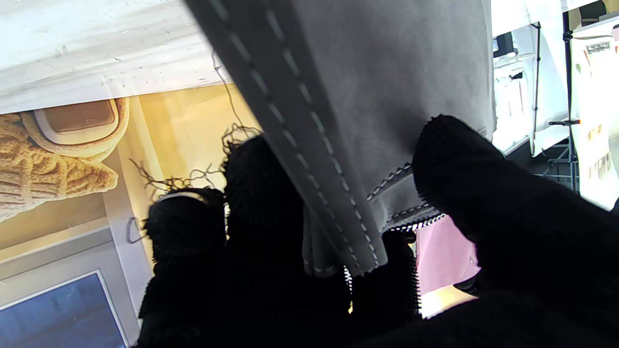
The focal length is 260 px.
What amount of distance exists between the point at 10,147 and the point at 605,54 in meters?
2.002

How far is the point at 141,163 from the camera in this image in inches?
17.40

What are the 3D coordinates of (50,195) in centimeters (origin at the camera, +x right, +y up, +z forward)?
(-37.6, -3.1, 38.0)

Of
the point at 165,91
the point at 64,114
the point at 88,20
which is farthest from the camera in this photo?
the point at 165,91

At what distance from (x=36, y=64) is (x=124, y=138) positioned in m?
0.195

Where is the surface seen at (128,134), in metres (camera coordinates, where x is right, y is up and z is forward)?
(-0.301, 0.066, 0.442)

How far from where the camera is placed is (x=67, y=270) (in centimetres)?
38.2

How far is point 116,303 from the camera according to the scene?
0.410m

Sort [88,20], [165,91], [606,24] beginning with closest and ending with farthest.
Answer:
[88,20]
[165,91]
[606,24]

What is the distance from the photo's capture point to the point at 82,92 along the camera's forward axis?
0.365 m

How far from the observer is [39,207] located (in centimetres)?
37.3

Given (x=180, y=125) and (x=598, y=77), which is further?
(x=598, y=77)

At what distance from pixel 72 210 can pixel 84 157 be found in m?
0.081

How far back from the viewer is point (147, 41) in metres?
0.267

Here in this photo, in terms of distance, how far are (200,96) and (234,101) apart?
0.065 m

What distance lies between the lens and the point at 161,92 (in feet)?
1.534

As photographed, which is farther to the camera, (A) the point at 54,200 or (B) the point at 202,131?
(B) the point at 202,131

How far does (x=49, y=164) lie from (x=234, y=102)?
0.312 metres

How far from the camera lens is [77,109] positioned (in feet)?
1.349

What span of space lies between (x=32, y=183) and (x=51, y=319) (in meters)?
0.196

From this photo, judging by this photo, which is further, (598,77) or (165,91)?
(598,77)

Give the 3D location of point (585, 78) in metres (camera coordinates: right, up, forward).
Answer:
(1.281, 0.441, 1.194)

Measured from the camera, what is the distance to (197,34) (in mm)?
280
